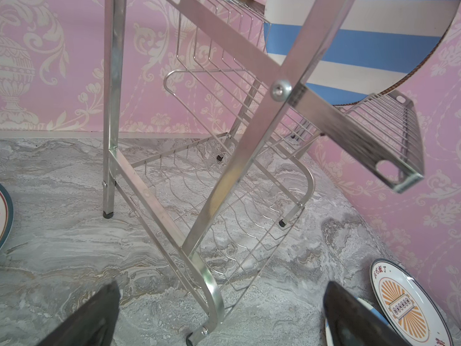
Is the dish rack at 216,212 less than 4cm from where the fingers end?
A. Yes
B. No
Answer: B
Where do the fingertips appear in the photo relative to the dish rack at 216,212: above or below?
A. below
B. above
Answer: A
